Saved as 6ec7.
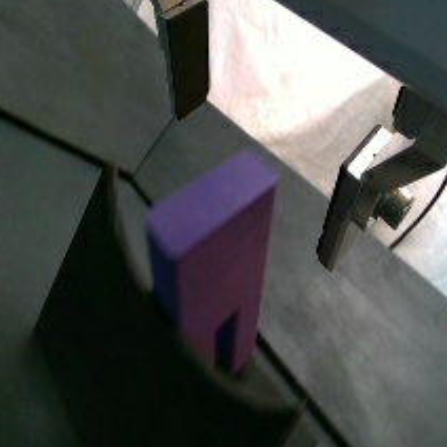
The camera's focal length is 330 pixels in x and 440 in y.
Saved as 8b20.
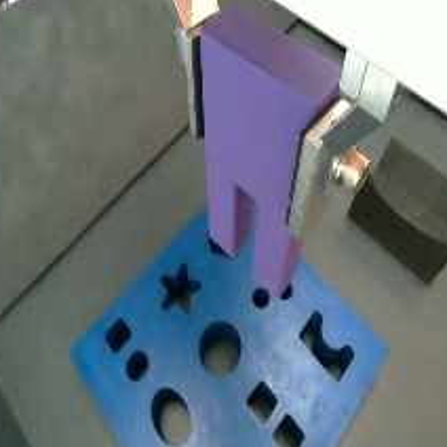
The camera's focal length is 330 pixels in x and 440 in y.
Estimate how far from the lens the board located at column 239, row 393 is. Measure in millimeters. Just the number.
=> 310
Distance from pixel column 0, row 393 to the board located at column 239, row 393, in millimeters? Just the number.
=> 264
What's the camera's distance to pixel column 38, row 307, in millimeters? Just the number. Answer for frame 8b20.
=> 405
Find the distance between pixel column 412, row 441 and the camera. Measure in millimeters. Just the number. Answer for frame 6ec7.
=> 284
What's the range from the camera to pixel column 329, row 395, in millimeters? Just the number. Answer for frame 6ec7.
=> 307
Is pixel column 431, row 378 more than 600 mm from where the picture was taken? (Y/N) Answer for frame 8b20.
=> N
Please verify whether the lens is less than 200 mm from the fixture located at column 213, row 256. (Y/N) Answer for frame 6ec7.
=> Y
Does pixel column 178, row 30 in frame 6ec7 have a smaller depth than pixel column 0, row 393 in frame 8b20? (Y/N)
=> Y
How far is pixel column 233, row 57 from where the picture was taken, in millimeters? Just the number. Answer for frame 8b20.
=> 130
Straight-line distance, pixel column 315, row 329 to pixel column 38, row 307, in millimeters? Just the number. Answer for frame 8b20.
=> 332
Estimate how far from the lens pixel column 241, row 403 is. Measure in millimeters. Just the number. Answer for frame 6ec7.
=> 105
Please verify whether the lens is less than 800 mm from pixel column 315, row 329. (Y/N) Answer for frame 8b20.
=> Y
